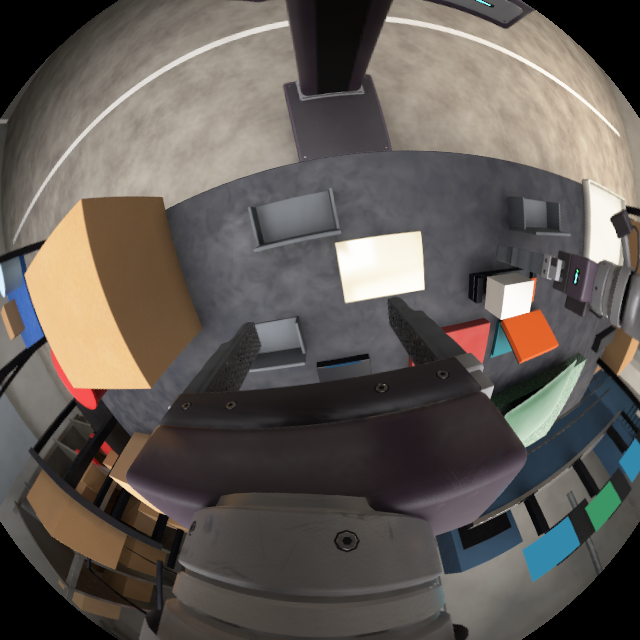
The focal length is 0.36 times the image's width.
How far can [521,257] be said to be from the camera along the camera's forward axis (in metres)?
0.20

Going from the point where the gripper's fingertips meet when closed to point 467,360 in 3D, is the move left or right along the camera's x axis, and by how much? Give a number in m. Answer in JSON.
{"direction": "right", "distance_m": 0.060}

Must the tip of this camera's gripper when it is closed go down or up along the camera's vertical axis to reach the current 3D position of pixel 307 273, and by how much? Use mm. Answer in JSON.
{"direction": "up", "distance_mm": 77}

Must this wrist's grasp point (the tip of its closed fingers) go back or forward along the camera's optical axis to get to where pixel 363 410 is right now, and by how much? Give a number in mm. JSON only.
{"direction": "back", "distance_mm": 127}

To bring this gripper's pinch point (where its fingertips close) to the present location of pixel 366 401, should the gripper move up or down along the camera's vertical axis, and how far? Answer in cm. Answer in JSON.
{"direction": "down", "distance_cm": 2.1}

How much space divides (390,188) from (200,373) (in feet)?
1.13

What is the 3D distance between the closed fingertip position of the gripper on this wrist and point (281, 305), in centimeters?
20.7

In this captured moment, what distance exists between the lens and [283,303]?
37.8 centimetres

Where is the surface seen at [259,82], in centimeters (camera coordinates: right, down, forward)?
(-33.1, -129.8, 72.3)

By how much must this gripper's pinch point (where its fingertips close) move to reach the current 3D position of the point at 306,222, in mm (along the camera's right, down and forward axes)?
(-21, -147, 131)

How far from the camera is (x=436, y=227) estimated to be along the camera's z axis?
0.32 metres

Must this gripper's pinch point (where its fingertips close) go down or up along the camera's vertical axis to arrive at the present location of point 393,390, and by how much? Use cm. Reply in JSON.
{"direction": "down", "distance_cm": 1.8}

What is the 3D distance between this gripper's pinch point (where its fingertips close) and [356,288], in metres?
0.19

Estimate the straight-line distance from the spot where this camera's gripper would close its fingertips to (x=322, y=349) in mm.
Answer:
237

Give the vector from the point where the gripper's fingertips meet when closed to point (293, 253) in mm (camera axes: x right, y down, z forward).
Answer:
(-43, -106, 157)

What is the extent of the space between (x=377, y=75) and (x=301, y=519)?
156.9cm

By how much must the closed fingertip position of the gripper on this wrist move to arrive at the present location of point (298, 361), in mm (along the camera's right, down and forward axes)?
(-37, 65, 183)

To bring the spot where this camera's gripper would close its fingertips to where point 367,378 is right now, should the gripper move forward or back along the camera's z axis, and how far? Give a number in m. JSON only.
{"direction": "back", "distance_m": 0.114}

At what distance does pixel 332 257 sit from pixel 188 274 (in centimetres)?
25.4

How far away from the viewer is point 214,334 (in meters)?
0.40
